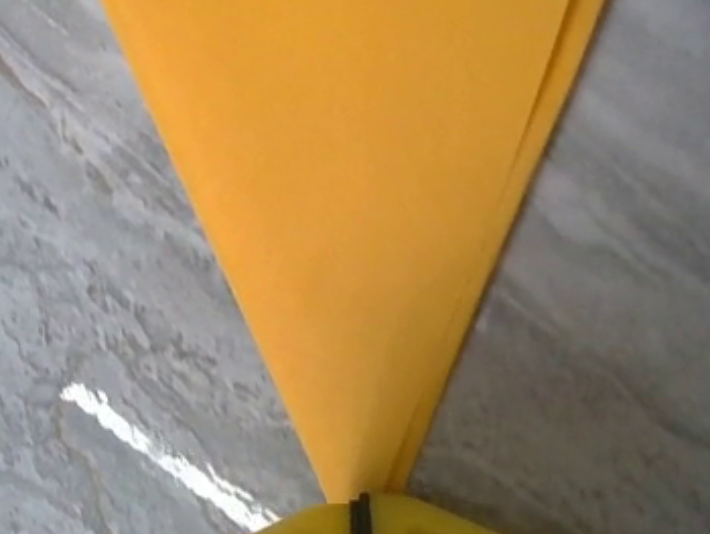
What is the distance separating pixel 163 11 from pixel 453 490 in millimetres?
64

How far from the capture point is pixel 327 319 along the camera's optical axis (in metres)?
0.09

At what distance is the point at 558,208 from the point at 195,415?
0.06 m

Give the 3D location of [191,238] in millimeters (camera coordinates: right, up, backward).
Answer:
(-20, 4, -99)

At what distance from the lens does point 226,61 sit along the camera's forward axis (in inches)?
3.45

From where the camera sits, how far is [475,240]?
0.258ft

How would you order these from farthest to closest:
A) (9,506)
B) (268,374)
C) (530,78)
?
(9,506), (268,374), (530,78)

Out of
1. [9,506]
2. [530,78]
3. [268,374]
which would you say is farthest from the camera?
[9,506]

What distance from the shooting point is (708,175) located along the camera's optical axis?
0.222 ft

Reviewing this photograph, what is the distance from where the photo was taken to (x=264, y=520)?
0.10 m

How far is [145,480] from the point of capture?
11.5 centimetres

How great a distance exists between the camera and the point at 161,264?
10.2 cm

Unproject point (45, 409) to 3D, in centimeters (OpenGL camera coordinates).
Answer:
(-4.8, -2.2, -12.3)

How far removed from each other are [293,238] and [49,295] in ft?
0.15

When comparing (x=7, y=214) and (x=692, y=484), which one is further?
(x=7, y=214)

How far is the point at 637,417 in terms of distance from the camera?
0.251 ft

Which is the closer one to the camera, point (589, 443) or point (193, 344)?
point (589, 443)

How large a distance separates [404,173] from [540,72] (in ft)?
0.06

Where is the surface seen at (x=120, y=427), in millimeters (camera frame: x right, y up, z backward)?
(-34, -23, -115)

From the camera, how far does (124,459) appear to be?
0.12m

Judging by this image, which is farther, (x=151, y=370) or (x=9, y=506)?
(x=9, y=506)

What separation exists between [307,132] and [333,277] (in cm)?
1.6

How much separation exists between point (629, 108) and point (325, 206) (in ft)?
0.11
